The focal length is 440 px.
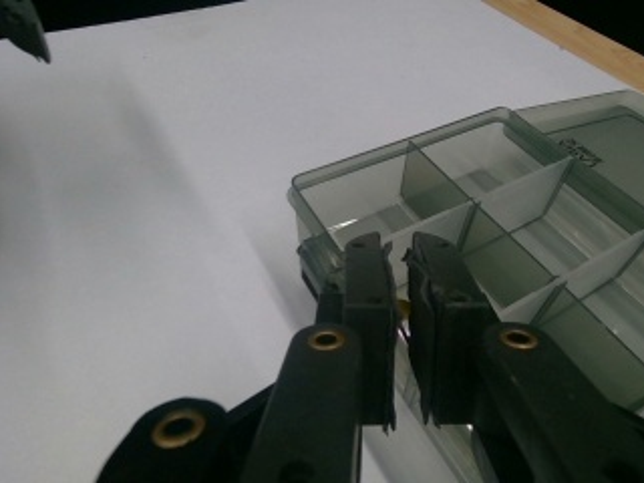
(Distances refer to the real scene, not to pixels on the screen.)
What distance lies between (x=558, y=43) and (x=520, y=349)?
44.8 centimetres

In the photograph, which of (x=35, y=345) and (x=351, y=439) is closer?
(x=351, y=439)

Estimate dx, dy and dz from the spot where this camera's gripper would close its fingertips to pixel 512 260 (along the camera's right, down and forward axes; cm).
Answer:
(5.9, 0.1, 6.2)

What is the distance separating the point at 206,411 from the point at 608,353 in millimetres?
145

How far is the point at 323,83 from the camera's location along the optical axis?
0.321 metres

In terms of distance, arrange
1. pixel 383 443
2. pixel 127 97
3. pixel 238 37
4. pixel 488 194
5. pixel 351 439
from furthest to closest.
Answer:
pixel 238 37 > pixel 127 97 > pixel 488 194 > pixel 383 443 > pixel 351 439

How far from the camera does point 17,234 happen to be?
0.231 m

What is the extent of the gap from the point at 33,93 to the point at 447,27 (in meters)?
0.328

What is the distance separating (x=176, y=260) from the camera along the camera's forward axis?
0.717ft

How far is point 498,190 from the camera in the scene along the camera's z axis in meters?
0.187

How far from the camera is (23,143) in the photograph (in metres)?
0.277

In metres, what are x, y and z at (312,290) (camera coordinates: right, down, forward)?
(-0.004, 0.022, 0.199)

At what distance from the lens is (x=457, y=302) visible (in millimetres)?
74

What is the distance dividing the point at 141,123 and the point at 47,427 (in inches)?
7.39

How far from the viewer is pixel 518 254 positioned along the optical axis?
0.168m

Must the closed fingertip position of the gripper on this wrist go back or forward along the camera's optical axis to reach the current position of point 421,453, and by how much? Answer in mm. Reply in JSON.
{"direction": "forward", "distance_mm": 47}

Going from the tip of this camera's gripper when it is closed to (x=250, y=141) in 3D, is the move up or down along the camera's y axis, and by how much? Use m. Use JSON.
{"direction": "up", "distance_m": 0.068}

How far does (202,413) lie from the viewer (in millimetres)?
60

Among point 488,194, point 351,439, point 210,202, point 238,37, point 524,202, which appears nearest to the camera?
point 351,439

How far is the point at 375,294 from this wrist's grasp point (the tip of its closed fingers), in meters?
0.034

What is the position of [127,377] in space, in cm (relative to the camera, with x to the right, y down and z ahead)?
(-7.7, 5.4, 18.1)

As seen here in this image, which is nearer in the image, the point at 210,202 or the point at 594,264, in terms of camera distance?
the point at 594,264

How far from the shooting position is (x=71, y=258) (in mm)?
220

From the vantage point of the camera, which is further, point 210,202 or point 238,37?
point 238,37

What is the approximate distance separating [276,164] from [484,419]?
215mm

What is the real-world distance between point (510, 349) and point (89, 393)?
0.556 feet

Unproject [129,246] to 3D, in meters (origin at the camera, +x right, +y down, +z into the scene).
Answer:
(-0.094, 0.003, 0.225)
